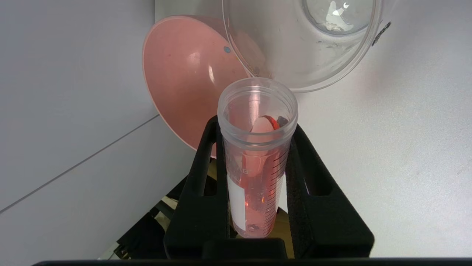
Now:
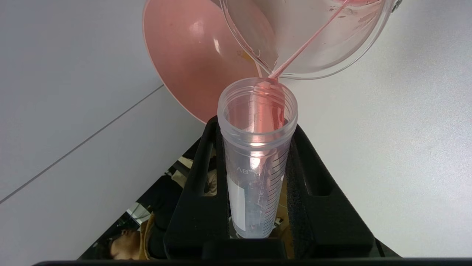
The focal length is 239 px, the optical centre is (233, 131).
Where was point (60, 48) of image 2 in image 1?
[58, 73]
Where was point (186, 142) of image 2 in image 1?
[173, 178]
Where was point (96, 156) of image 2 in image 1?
[78, 187]
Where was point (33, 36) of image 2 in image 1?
[34, 58]
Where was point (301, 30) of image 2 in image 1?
[291, 62]
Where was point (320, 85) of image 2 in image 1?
[310, 113]
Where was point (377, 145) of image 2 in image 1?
[367, 172]
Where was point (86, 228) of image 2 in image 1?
out of view
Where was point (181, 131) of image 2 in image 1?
[169, 166]
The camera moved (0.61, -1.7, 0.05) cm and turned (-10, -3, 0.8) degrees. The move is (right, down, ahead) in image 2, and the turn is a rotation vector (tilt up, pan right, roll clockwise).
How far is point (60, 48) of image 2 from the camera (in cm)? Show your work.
Match in image 1: (58, 73)
Lens distortion: small
With the camera's turn undone = (58, 73) rotated by (10, 3, -0.8) degrees = (66, 32)
Shift in y = 32 - 48 = -16 px
Pixels from centre = 32 - 131 = -99 px
Depth = (focal length * move down - pixels from centre * move ahead) / shift = (239 * (-1.7) - (-99) * 0.05) / (-16) = (-406.3 - (-4.95)) / (-16) = -401.35 / (-16) = 25.1 cm
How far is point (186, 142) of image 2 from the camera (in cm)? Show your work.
Match in image 1: (173, 178)
Lens distortion: small
With the camera's turn undone = (173, 178) rotated by (10, 3, -0.8) degrees = (188, 136)
Shift in y = 136 - 142 = -6 px, too small to triangulate
Estimated depth: about 73.3 cm
